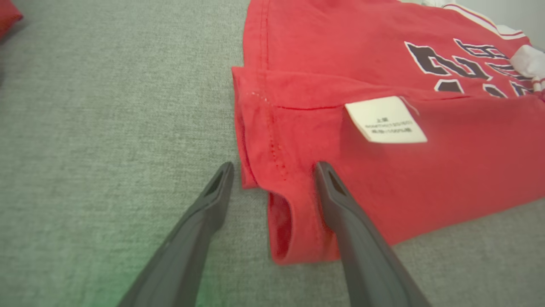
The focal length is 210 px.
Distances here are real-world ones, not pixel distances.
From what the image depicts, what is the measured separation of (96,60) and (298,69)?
0.394 feet

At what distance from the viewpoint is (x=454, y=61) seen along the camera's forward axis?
0.181 metres

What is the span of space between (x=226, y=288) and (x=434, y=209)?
112 millimetres

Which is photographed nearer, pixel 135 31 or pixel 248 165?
pixel 248 165

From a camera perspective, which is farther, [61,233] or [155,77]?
[155,77]

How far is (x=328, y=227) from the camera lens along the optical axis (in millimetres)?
93

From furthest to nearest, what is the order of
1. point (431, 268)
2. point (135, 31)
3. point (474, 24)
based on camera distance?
point (474, 24) > point (135, 31) > point (431, 268)

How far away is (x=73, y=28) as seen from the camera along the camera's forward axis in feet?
0.400

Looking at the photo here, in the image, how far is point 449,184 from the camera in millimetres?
115

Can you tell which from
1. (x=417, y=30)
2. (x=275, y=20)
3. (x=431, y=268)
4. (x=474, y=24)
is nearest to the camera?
(x=431, y=268)

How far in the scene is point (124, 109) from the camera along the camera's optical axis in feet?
0.330

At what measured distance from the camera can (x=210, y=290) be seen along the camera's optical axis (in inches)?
3.05

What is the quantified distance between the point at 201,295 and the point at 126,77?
0.380 feet

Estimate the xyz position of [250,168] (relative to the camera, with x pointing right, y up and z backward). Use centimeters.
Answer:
(-1.1, -0.2, -9.7)

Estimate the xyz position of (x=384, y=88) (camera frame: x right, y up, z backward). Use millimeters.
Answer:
(69, 47, -127)

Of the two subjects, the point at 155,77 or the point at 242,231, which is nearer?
the point at 242,231

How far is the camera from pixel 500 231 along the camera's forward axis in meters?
0.115

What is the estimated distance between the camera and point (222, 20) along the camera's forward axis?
0.496 ft

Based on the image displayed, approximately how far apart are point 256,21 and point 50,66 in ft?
0.435

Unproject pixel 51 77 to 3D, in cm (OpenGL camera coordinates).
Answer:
(-11.9, 4.6, -10.2)

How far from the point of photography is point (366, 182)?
0.106m

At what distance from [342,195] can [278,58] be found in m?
0.102

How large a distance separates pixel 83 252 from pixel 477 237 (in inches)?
7.51
